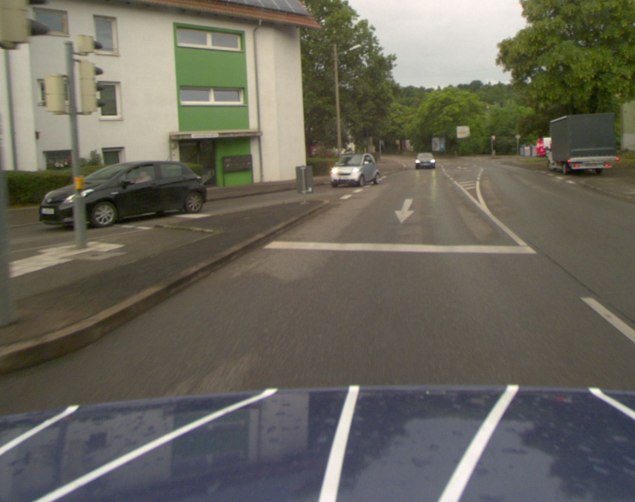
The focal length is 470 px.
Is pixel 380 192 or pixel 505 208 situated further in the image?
pixel 380 192

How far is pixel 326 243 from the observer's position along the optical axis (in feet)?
28.1

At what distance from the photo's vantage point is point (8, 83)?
14757mm

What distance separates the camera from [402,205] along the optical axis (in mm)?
13602

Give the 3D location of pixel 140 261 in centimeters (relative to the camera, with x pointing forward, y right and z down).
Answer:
(749, -264, 12)

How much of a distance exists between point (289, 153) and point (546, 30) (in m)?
18.8

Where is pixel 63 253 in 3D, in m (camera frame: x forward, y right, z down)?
(8.48, -4.28, -0.02)

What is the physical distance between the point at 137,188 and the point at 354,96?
33678mm

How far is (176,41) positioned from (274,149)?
23.8 feet

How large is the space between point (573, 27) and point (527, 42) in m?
4.56

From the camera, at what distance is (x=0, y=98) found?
14809mm

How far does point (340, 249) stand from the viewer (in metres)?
8.01

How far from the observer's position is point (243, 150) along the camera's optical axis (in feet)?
77.5

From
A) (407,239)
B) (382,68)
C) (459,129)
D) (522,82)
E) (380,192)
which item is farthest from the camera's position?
(459,129)

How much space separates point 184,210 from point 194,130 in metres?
10.5

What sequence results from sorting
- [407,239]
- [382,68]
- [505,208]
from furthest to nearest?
1. [382,68]
2. [505,208]
3. [407,239]

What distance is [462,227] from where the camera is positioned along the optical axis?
9658 millimetres

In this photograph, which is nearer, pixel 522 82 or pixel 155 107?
pixel 155 107

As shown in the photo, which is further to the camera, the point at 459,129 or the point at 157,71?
the point at 459,129

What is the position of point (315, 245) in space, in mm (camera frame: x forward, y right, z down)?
(8280, -31, -113)

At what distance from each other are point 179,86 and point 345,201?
36.4 feet

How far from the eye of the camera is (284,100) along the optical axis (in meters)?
24.9

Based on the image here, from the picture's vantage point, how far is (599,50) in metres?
26.5
